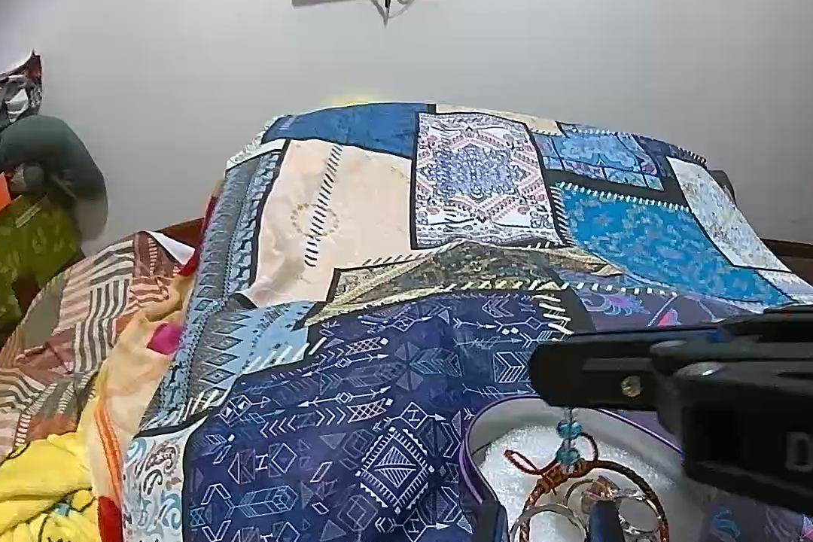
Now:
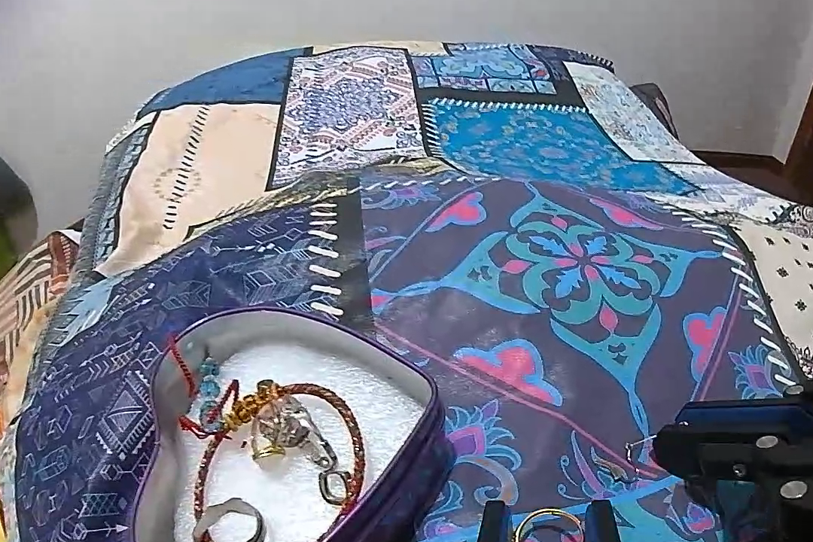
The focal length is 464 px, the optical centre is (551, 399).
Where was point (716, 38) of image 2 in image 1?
[781, 128]
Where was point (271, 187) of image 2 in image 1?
[416, 245]
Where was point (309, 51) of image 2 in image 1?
[432, 108]
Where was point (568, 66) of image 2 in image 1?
[671, 162]
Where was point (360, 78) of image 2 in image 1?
[487, 147]
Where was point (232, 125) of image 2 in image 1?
[367, 171]
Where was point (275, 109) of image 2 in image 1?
[407, 164]
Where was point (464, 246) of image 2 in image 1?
hidden
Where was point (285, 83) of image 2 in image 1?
[414, 139]
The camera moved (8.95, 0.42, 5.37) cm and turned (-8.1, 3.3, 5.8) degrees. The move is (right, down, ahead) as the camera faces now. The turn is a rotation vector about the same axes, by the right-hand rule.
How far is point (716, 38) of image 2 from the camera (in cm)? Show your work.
Same point in image 1: (781, 128)
Lens distortion: too large to triangulate
Depth ≈ 125.2 cm
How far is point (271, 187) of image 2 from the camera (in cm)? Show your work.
Same point in image 1: (416, 245)
Lens distortion: too large to triangulate
Depth ≈ 35.0 cm
